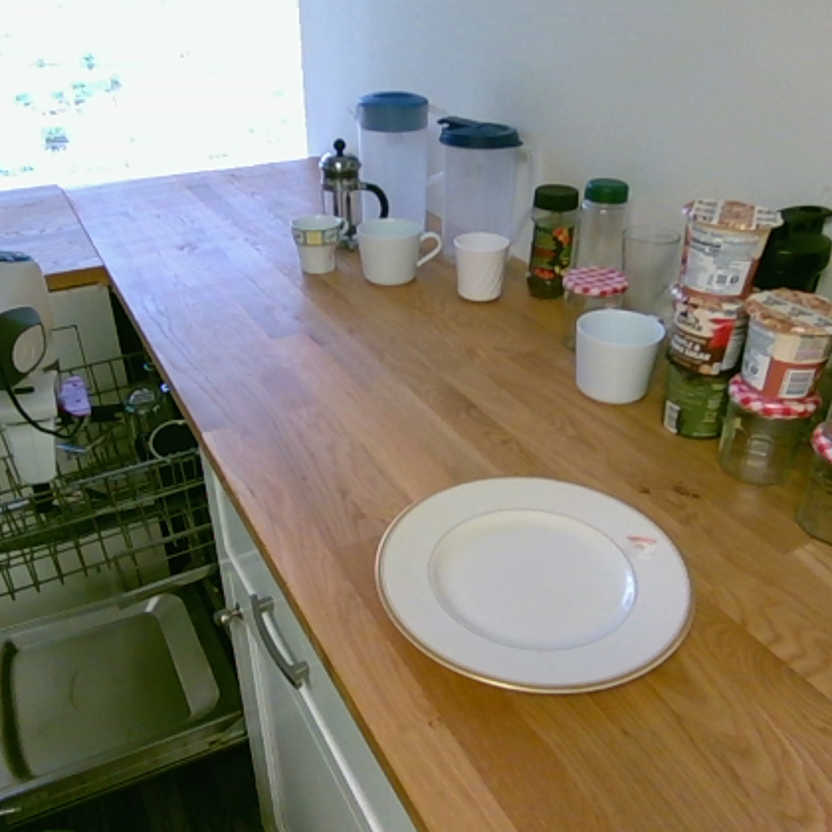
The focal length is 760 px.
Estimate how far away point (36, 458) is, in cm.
89.7
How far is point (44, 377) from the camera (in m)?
0.916
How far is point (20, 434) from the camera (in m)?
0.883
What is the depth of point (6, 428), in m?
0.880
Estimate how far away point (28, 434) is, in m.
0.886
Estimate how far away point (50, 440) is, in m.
0.897
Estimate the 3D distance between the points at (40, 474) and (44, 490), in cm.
11.5
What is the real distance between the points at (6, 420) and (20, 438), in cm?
2.5
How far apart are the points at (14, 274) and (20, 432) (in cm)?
18.0
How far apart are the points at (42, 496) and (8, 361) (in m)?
0.274
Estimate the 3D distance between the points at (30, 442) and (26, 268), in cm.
19.9
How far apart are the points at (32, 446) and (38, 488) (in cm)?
13.6
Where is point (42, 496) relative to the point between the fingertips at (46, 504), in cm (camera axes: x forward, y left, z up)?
-2.1, -0.5, 1.2
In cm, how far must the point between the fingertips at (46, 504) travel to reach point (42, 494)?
2.8
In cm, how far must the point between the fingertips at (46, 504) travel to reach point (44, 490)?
3.4
